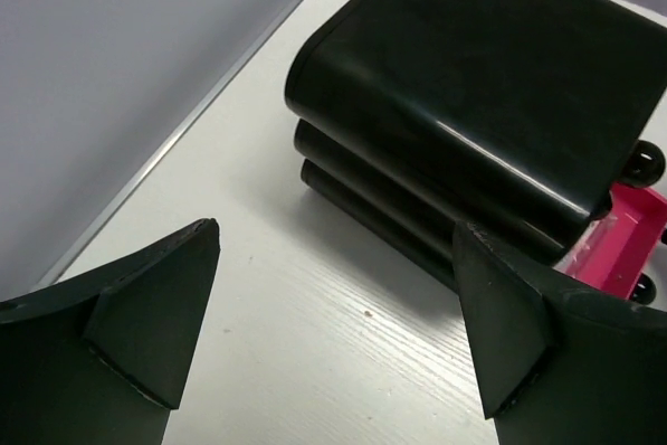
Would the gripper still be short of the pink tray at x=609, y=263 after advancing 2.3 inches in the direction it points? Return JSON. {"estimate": true}
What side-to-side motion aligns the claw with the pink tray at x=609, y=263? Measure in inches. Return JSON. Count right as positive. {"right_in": 9.2}
